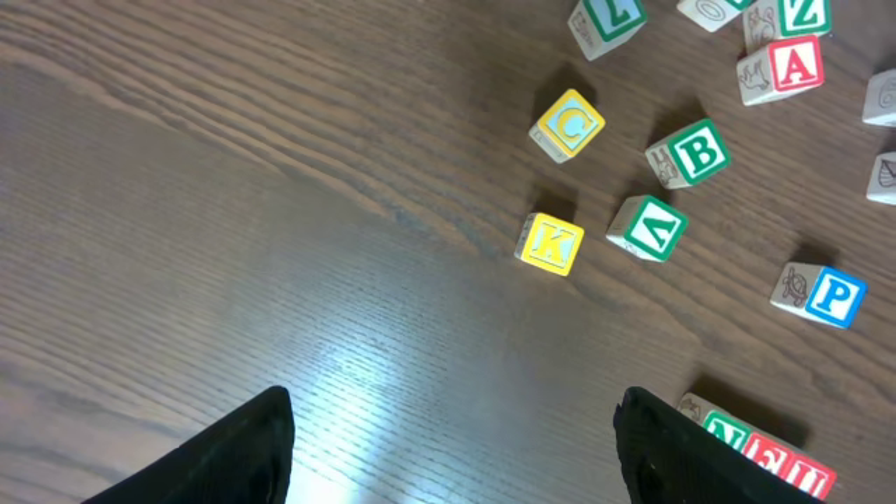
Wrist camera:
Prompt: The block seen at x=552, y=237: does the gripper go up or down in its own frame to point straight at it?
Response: down

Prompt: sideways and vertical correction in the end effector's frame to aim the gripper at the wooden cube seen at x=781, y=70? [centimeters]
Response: 19.3 right; 5.2 up

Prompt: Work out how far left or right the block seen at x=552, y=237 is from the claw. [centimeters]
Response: 6.0 right

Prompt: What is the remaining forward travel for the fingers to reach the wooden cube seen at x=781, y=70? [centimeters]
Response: 21.2

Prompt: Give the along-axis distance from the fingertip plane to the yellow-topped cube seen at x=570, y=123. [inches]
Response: 7.8

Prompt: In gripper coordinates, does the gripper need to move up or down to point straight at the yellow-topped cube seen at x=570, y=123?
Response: up

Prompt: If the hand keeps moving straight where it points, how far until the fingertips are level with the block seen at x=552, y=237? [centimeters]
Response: 17.3

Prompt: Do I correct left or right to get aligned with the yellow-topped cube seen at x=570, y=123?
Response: right

